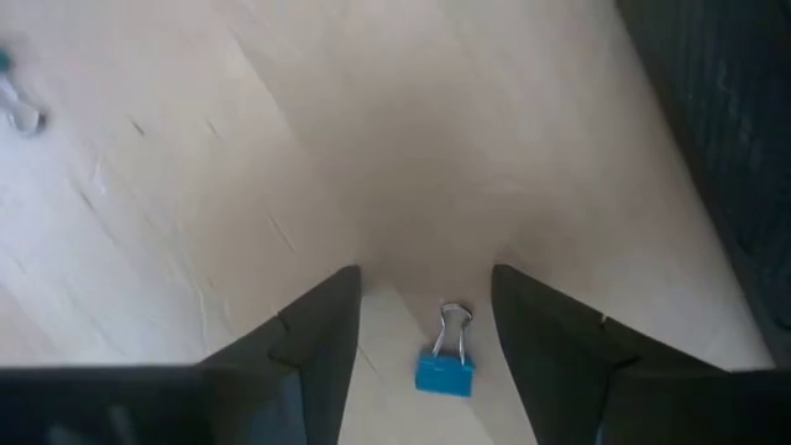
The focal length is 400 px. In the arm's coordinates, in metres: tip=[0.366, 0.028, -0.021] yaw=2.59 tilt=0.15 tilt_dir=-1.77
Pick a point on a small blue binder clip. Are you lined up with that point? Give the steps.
Small blue binder clip: at (444, 364)
Spot straight below the gripper: (432, 290)
Error right in the picture: about 0.003 m
Error up in the picture: about -0.018 m
Picture right, in the arm's axes = (cos(yaw), sin(yaw)) = (cos(2.59), sin(2.59)) = (-0.852, 0.524)
Picture up, in the arm's axes = (-sin(yaw), cos(yaw)) = (-0.524, -0.852)
Move = error right * picture right + error up * picture up = 0.003 * (-0.852, 0.524) + (-0.018) * (-0.524, -0.852) = (0.007, 0.017) m
New position = tip + move = (0.366, 0.028) + (0.007, 0.017) = (0.373, 0.045) m
Distance to move = sqrt(0.007^2 + 0.017^2) = 0.018 m
Lined up (within 0.02 m)? 0.018 < 0.02, so yes
